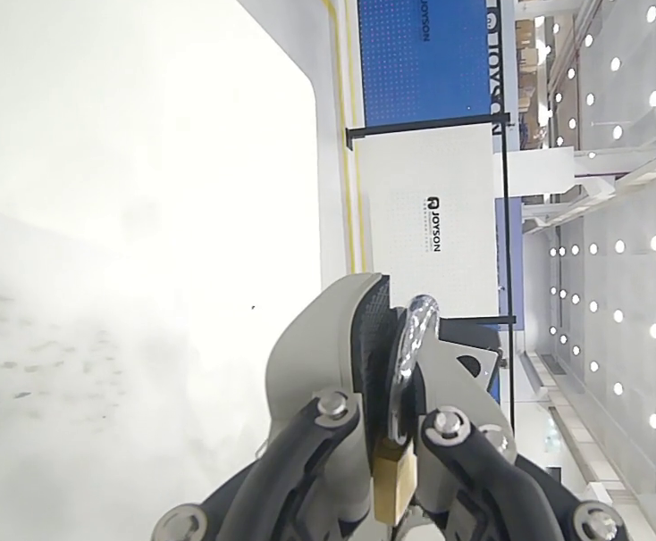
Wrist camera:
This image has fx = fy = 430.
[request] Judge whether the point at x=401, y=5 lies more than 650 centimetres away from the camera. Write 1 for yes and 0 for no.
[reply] 0
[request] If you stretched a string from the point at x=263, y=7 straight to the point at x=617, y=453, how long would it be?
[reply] Close to 660 centimetres.
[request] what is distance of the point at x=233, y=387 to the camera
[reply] Approximately 44 centimetres.
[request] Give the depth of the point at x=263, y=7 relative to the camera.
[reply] That's 205 centimetres.
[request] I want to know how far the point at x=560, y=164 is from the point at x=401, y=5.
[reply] Around 280 centimetres, point to point.
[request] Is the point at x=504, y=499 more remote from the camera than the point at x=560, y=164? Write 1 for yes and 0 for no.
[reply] 0
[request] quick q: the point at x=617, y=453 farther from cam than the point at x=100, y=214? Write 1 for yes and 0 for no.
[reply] 1
